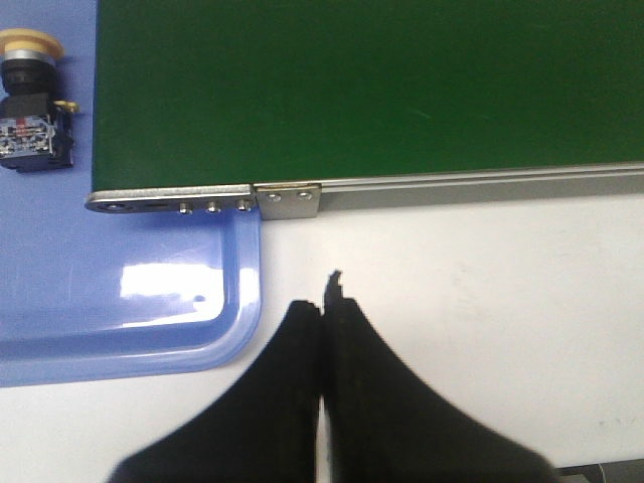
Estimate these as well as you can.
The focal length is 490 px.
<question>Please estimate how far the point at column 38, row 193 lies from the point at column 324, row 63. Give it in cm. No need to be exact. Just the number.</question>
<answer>19</answer>
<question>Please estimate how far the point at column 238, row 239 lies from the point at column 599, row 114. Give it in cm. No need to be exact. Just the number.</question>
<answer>20</answer>
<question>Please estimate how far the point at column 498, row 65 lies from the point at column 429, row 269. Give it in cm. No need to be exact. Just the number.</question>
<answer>12</answer>
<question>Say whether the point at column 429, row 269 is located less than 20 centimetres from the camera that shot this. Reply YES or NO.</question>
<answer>NO</answer>
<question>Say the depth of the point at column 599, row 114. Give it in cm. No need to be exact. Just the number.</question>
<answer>26</answer>
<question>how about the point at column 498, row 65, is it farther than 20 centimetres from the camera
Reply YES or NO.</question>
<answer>YES</answer>
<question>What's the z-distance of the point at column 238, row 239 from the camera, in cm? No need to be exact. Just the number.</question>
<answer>28</answer>
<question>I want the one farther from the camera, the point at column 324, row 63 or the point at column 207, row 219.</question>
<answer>point at column 207, row 219</answer>
